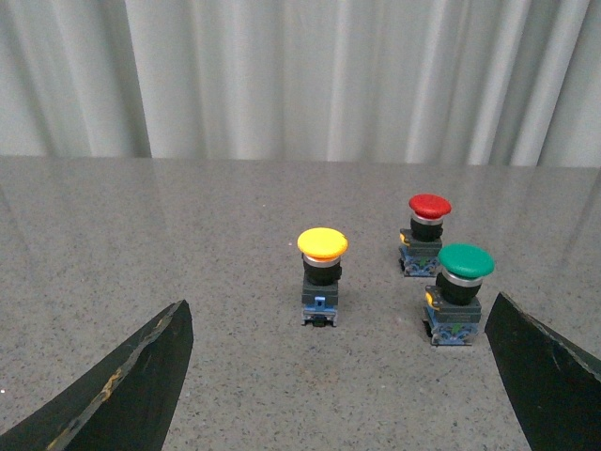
What is the true 3D distance from the yellow button located at [321, 274] to the surface at [590, 133] (inches)?

Approx. 24.9 inches

What's the depth to the surface at [553, 248] (inches)?

Approx. 16.7 inches

Would the surface at [456, 20] be farther from the viewpoint than the yellow button located at [321, 274]? Reply YES or NO.

YES

Need the closer of the surface at [590, 133] and the surface at [100, 274] to the camera.

The surface at [100, 274]

How far does the surface at [59, 259] lie from the point of view of this shot (inches)?

Approx. 15.8 inches

Nearer to camera: the surface at [511, 90], or the surface at [259, 228]?

The surface at [259, 228]

